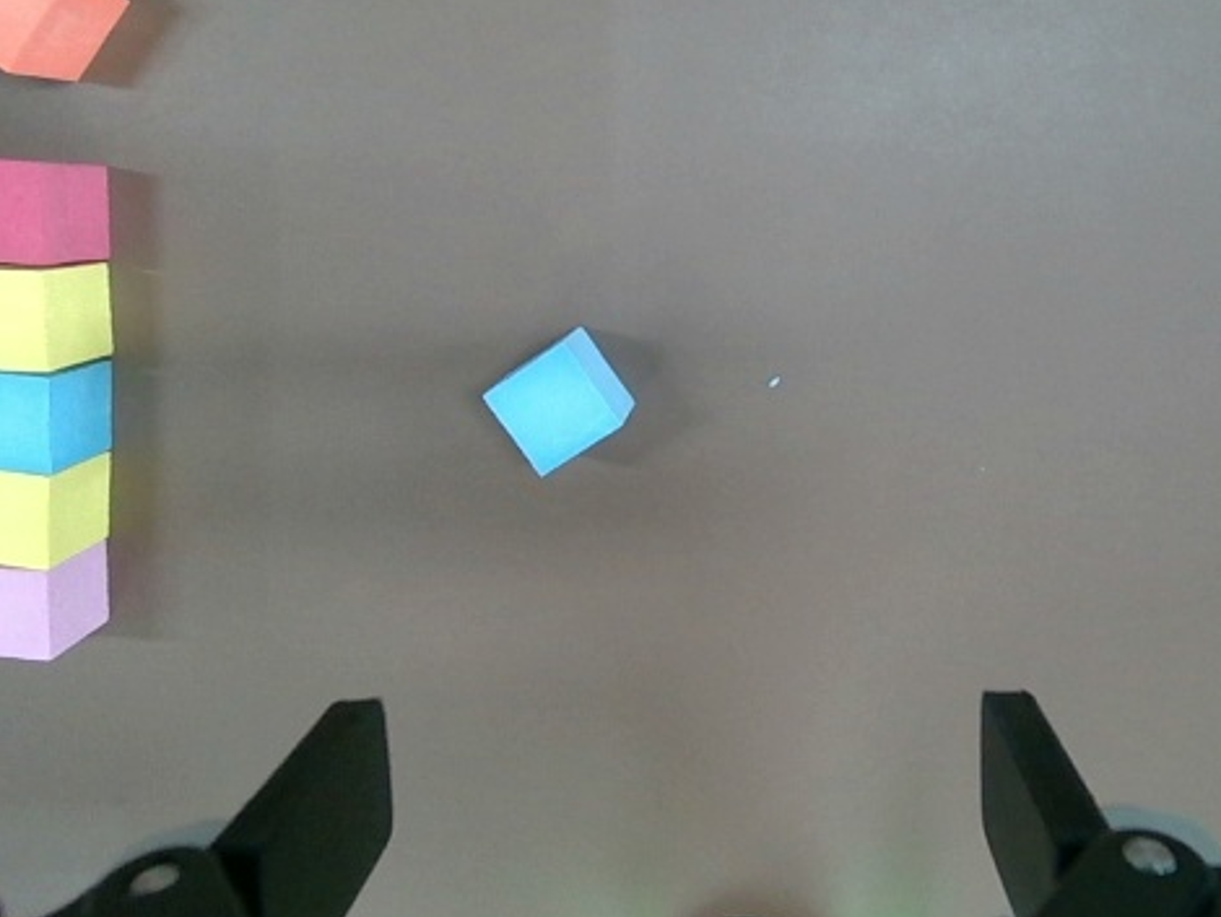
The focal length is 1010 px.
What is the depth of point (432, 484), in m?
0.659
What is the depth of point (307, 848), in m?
0.121
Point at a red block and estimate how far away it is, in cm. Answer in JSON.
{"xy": [9, 211], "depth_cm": 57.4}
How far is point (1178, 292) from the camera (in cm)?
62.8
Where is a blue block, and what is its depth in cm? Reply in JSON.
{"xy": [565, 401], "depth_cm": 58.7}
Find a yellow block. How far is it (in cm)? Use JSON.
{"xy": [9, 518], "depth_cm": 60.3}
